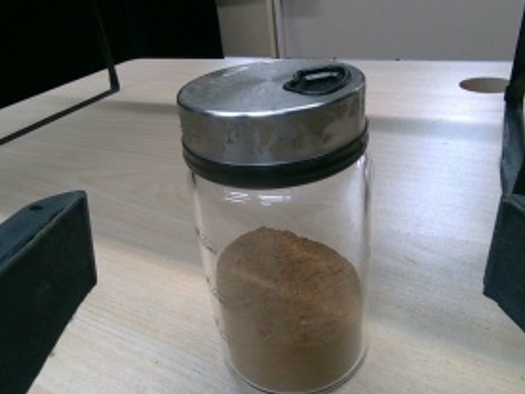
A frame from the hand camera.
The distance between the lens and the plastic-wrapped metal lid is 10 centimetres.
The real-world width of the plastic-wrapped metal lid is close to 5 centimetres.
